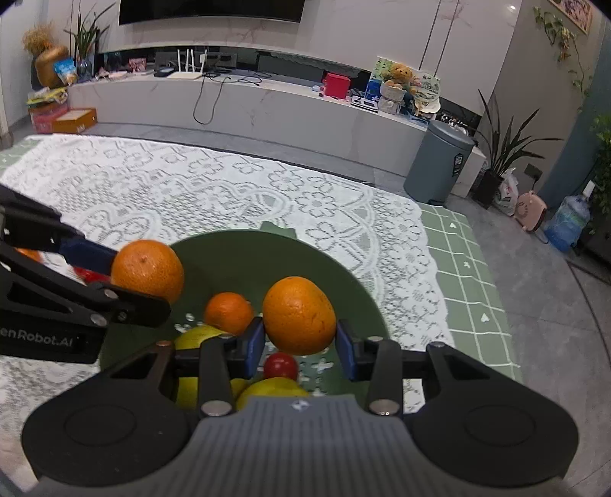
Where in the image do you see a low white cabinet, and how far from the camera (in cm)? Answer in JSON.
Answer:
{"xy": [248, 103], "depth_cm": 135.2}

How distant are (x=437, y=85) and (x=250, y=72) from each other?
1123 millimetres

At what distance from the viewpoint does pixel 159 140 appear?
1360 millimetres

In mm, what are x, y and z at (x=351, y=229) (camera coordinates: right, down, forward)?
(70, -40, 399)

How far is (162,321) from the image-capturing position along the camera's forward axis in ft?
0.481

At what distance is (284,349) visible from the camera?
13.7cm

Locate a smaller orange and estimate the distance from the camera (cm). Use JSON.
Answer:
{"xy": [228, 312], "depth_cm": 22.2}

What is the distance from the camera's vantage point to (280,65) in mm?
1446

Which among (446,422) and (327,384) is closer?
(446,422)

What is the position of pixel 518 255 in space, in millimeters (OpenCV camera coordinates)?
(1212, -15, 1260)

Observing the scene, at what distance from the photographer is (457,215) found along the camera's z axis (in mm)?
508

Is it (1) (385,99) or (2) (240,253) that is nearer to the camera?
(2) (240,253)

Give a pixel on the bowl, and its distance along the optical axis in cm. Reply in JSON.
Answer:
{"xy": [248, 249], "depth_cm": 24.1}

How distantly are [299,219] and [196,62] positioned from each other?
1.607 meters

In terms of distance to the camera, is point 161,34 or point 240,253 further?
point 161,34

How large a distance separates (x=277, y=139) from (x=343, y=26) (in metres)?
0.784

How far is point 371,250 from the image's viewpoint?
37.3cm

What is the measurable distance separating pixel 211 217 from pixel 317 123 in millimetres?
1236

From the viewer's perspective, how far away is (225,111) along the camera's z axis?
4.557 feet

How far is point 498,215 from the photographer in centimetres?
152.2
